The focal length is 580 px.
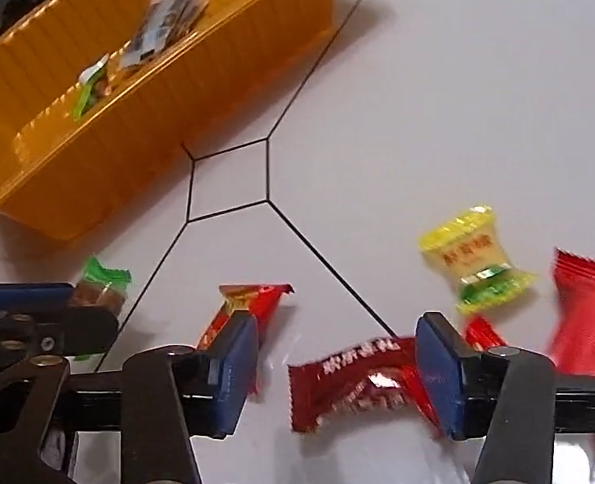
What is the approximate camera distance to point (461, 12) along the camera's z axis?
1.067ft

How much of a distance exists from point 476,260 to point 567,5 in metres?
0.19

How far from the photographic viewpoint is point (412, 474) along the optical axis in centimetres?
19.0

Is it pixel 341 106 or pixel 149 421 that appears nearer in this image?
pixel 149 421

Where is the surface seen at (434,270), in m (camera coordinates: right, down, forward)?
(0.055, 0.012, 0.233)

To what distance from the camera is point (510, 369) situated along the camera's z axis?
0.09m

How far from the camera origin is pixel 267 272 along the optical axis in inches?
10.35

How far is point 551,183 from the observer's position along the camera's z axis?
9.26 inches

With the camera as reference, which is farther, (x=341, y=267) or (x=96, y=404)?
(x=341, y=267)

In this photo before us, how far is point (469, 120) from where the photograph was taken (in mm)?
273

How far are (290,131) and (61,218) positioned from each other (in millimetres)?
134

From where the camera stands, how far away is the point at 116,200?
323 millimetres

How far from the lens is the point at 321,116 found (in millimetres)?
311

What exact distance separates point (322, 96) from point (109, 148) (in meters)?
0.12

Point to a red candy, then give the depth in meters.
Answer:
(354, 383), 0.200 meters

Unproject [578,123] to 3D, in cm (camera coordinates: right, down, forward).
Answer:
(13.0, -5.3, 24.8)

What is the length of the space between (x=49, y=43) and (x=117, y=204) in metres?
0.18

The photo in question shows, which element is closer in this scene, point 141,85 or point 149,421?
point 149,421
